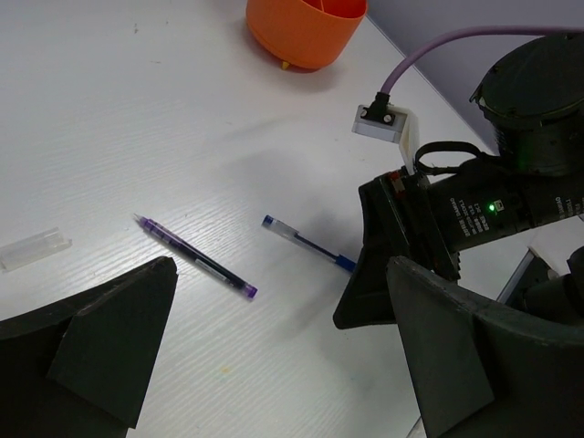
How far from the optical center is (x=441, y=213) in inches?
9.70

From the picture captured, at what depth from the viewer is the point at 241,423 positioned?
255 mm

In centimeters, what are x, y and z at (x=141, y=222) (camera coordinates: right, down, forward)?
(-12.7, -0.2, 29.6)

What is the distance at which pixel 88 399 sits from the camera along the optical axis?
88mm

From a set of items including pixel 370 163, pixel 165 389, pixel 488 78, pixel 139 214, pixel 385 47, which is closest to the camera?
pixel 488 78

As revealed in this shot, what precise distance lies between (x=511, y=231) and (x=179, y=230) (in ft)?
0.84

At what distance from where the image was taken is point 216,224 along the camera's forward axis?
0.33 m

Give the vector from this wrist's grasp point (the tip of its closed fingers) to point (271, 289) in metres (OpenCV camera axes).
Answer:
(-0.015, 0.042, 0.167)

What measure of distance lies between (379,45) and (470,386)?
66.8 centimetres

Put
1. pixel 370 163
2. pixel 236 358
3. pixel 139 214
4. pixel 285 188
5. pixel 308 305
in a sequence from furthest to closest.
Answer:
1. pixel 370 163
2. pixel 285 188
3. pixel 308 305
4. pixel 139 214
5. pixel 236 358

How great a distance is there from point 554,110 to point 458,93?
581 mm

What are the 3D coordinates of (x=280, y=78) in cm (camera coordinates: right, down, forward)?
(-1.8, -19.1, 46.8)

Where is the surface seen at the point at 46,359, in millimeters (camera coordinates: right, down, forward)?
(-52, 28, 74)

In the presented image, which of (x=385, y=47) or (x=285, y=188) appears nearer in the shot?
(x=285, y=188)

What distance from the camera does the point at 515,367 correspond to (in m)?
0.07

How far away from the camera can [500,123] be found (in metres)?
0.19

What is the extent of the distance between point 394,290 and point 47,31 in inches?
16.36

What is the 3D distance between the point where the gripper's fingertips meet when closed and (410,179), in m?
0.13

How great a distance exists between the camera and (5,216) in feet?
0.84

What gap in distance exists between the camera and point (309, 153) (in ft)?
1.39

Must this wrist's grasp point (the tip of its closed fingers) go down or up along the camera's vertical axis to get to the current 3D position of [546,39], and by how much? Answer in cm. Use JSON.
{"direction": "up", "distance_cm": 11.4}

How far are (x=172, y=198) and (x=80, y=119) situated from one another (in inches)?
4.30

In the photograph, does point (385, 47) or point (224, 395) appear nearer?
point (224, 395)

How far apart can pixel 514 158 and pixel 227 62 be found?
353mm

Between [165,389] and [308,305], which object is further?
[308,305]

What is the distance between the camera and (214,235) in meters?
0.32

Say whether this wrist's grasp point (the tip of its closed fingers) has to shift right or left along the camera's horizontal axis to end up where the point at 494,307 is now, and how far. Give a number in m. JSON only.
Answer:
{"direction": "right", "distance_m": 0.056}
